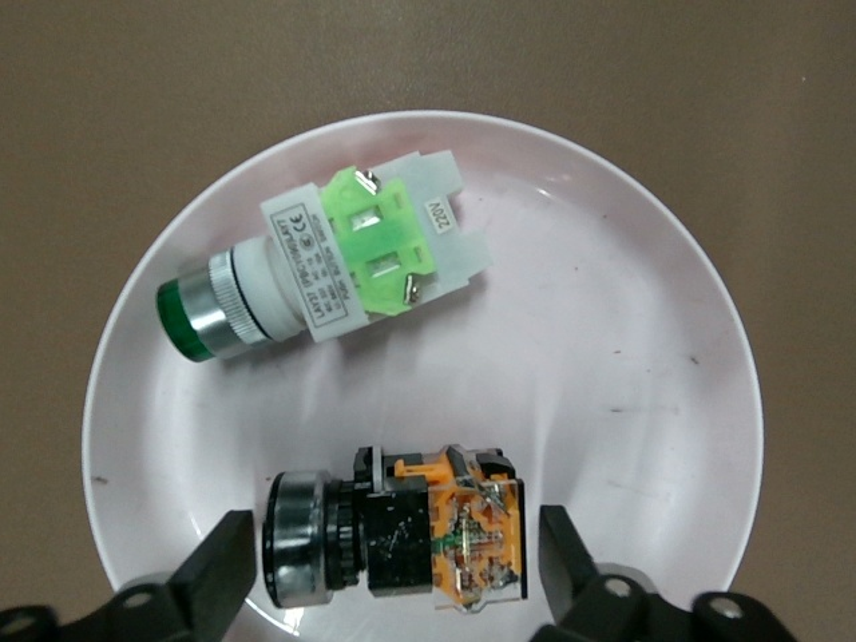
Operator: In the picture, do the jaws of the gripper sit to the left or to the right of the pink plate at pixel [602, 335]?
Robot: Left
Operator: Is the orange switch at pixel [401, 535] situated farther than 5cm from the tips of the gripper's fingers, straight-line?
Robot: No
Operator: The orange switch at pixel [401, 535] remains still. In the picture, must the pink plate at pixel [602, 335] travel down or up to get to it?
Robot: Down
